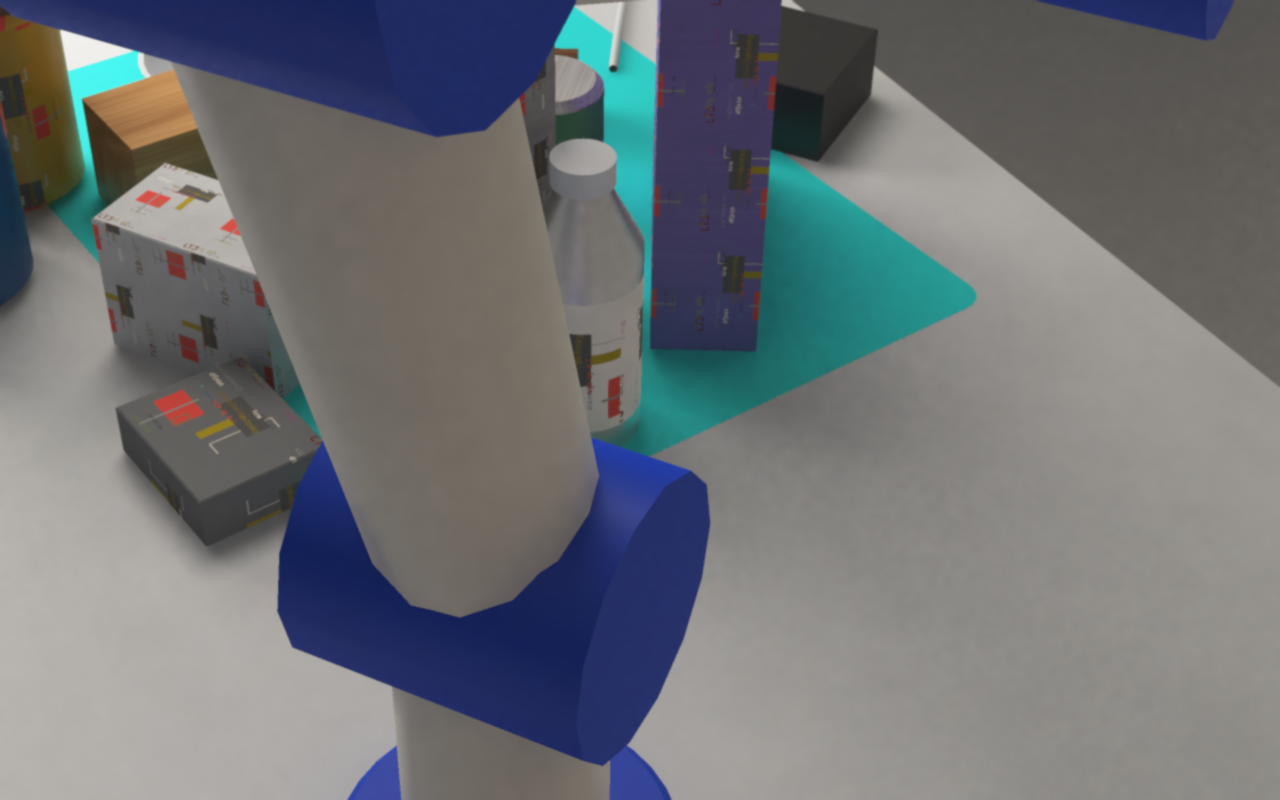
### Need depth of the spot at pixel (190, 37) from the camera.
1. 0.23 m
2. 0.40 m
2

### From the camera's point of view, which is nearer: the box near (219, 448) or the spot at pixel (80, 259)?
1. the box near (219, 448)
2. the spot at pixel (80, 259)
1

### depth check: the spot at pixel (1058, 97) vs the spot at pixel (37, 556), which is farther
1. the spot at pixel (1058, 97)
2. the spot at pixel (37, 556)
1

